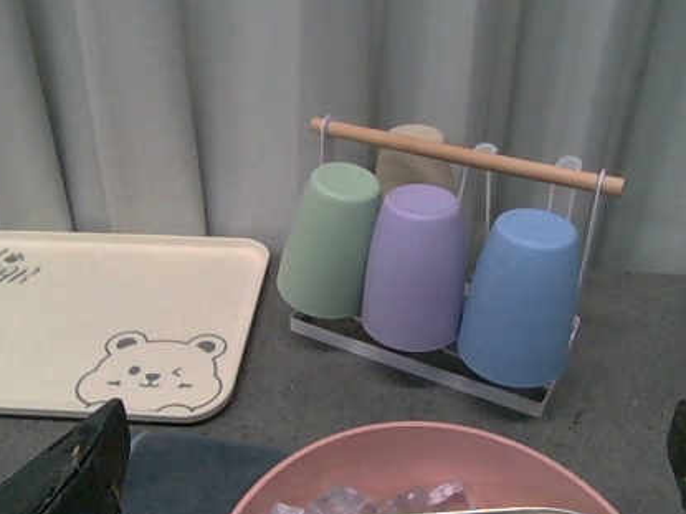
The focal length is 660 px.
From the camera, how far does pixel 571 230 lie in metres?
0.424

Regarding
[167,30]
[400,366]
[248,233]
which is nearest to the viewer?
[400,366]

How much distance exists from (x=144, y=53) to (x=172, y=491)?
387 mm

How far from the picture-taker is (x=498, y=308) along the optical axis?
43.7cm

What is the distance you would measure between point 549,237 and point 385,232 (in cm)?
10.9

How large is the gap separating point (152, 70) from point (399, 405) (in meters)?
0.375

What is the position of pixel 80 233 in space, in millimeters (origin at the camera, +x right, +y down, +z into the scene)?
(-288, -25, 715)

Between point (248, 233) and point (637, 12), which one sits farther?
point (248, 233)

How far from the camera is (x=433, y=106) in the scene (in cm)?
63.2

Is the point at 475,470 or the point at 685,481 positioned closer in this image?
the point at 685,481

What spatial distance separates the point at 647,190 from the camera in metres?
0.687

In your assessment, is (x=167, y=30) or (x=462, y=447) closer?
(x=462, y=447)

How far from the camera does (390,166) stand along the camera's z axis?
0.561 m

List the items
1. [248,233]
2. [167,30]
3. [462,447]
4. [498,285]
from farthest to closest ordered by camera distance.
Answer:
[248,233] > [167,30] > [498,285] > [462,447]

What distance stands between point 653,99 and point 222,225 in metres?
0.461

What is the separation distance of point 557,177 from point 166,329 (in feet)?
1.169

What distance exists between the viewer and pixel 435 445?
362 mm

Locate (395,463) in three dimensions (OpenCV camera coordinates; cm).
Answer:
(2.9, 11.5, 36.3)

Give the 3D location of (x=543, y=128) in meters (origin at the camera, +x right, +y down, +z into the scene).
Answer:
(0.198, -0.128, 0.657)

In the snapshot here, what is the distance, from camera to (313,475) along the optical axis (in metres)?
0.344

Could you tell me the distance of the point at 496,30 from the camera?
0.609 meters

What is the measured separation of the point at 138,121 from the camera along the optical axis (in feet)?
2.081

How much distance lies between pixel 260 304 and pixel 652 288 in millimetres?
395
